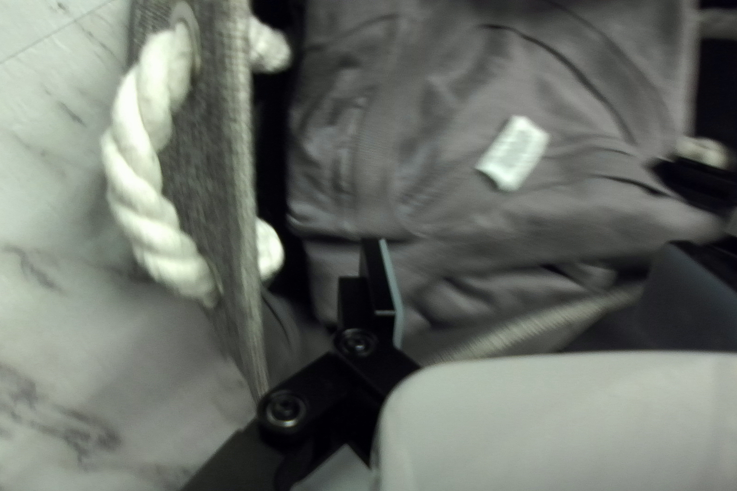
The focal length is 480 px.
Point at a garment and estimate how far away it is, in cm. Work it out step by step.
Location: (424, 68)
Endpoints: (289, 169), (646, 169)
Size in the image = 646 − 289 = 357 px
True size ≈ 17.6 cm
Distance from the camera = focal length × true size / size in the image = 480 × 17.6 / 357 = 23.7 cm
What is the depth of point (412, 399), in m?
0.075
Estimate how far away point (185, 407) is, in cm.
30.8
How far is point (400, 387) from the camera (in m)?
0.079
